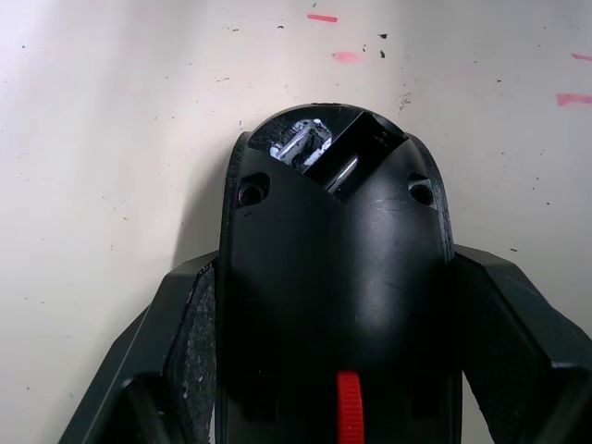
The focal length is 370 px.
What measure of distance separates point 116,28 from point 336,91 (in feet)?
0.284

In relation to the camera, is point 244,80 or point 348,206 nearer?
point 348,206

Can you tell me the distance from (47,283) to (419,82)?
0.456 feet

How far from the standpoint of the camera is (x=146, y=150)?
0.388ft

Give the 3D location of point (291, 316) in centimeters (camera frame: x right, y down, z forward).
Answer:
(-0.2, 2.1, 7.8)

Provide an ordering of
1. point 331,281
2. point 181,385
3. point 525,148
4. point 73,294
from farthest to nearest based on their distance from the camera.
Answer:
point 525,148 > point 73,294 > point 331,281 > point 181,385

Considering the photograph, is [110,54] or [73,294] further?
[110,54]

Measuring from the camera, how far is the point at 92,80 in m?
0.126

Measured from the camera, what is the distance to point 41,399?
0.094 m

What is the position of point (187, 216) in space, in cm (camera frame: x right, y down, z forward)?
(-3.5, -0.1, 11.1)

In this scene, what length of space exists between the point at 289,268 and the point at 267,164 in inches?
1.05

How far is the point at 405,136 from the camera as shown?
0.099 meters

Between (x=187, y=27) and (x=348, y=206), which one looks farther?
(x=187, y=27)

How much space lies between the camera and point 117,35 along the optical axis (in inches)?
5.24

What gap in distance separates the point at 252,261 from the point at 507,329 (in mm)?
51

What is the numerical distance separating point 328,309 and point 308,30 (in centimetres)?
11.1

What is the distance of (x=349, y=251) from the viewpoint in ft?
0.268

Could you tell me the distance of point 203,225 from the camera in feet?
0.363

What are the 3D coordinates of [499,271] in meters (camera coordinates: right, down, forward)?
(0.039, 0.010, 0.072)

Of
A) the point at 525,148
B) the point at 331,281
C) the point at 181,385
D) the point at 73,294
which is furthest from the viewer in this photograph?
the point at 525,148

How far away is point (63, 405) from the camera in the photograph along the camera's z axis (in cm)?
9.3

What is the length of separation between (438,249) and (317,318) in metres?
0.033

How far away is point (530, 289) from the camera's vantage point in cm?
6.7
